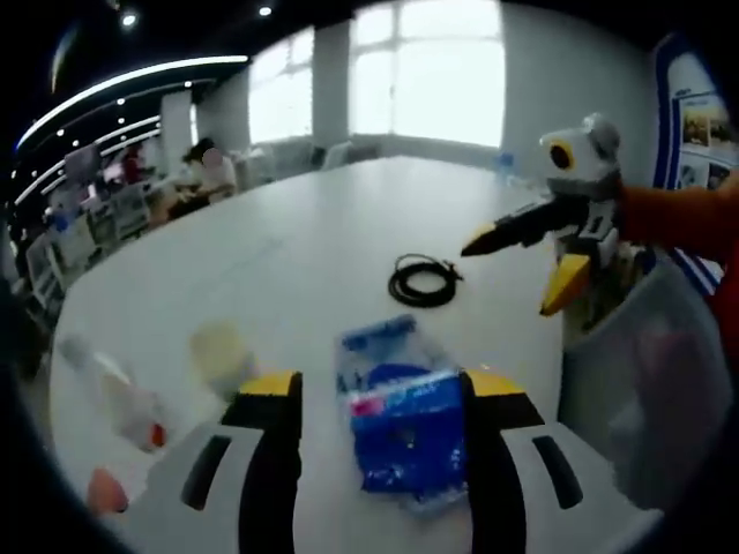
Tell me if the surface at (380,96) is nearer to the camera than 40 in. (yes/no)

no

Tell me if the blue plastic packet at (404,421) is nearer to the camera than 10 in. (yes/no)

yes

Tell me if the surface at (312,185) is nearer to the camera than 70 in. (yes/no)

yes

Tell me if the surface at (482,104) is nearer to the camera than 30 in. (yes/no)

no

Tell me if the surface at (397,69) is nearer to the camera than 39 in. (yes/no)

no

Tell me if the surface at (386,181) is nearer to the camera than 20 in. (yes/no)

no

